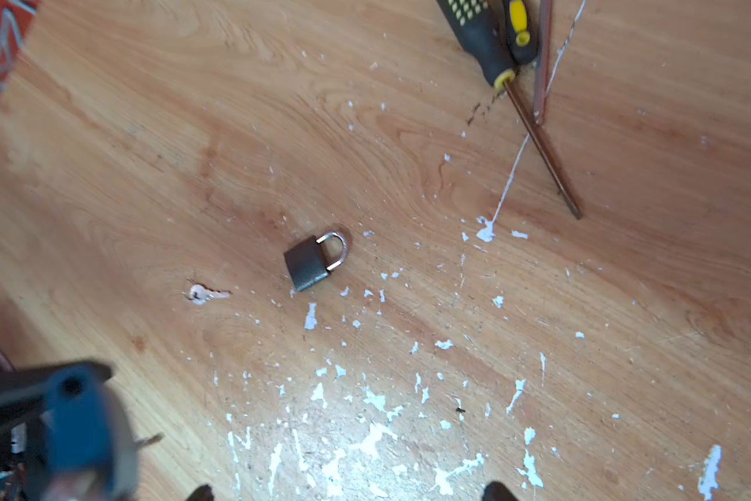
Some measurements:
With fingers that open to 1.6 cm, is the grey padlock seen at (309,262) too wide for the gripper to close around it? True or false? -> True.
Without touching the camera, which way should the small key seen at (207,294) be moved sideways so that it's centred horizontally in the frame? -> Right.
